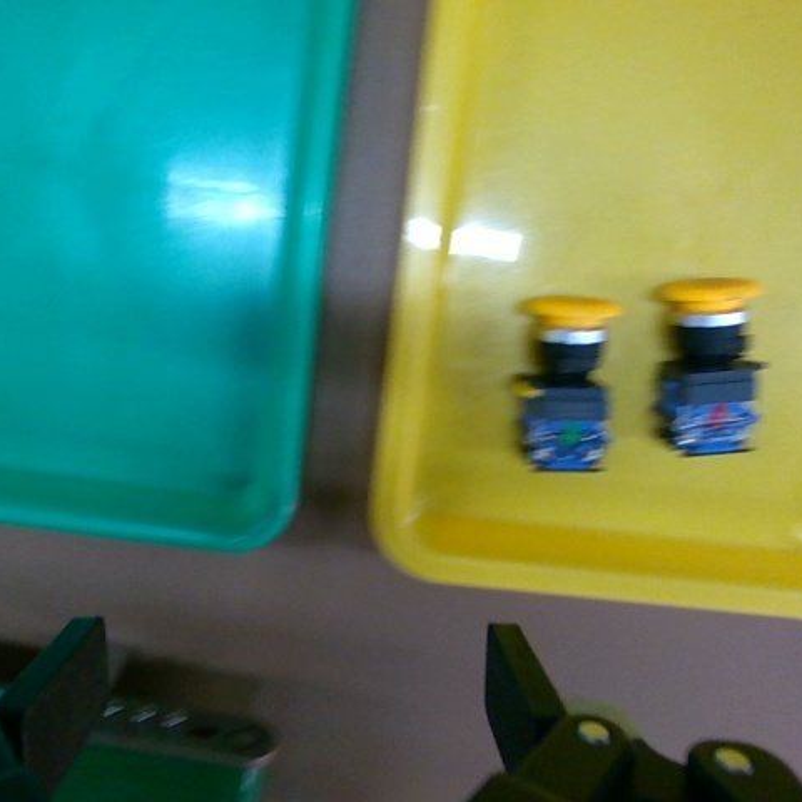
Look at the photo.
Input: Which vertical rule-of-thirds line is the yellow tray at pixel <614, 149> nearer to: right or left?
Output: right
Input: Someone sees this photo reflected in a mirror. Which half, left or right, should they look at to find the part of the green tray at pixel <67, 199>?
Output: right
